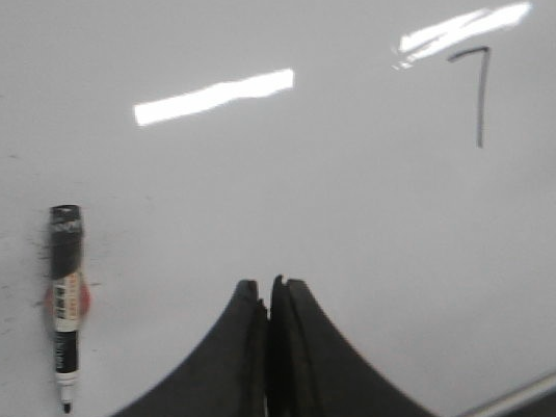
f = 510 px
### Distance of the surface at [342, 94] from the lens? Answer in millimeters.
403 mm

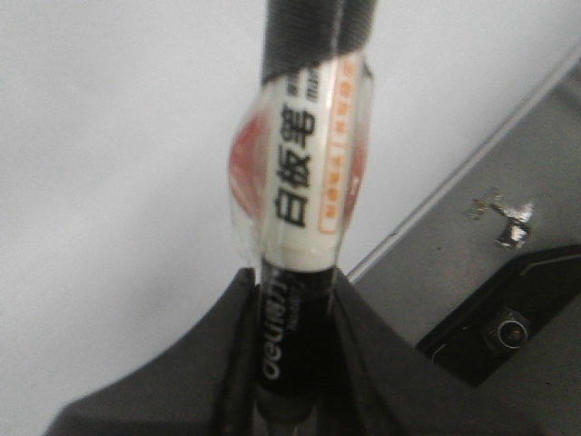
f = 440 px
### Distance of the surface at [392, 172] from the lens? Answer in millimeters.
358 mm

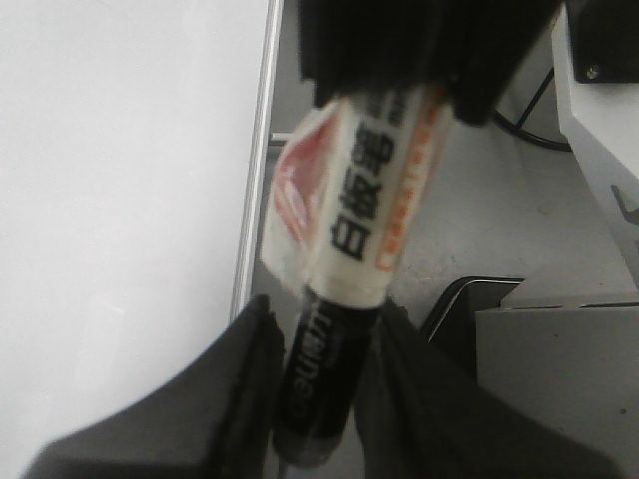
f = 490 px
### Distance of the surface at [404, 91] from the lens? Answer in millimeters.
71 mm

